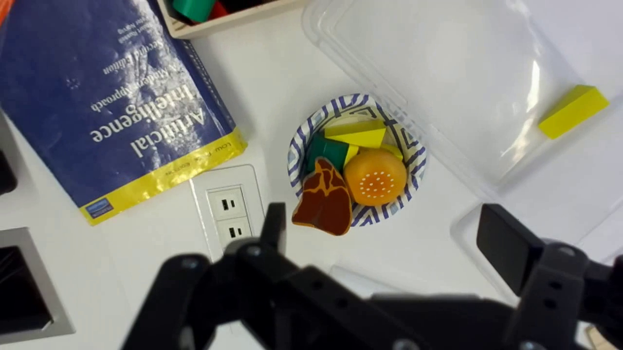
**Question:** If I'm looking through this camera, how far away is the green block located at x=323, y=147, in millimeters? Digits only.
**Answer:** 377

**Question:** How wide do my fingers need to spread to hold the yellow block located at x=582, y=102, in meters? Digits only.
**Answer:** 0.034

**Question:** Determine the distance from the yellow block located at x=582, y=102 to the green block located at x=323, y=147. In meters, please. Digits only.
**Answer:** 0.288

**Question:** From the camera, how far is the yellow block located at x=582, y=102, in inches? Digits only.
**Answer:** 15.4

